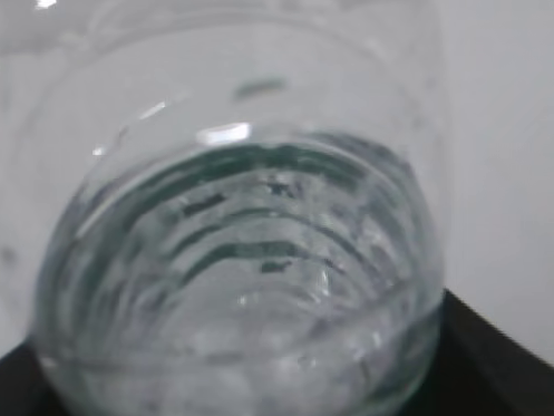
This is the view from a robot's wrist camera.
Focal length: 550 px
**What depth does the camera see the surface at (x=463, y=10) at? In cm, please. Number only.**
30.6

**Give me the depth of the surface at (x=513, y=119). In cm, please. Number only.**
22.4

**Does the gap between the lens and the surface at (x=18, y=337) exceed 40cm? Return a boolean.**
false

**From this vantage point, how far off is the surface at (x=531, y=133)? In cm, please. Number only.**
21.5

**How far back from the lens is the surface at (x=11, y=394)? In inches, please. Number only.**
2.9

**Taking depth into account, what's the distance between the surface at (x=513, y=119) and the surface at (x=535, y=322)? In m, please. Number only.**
0.100

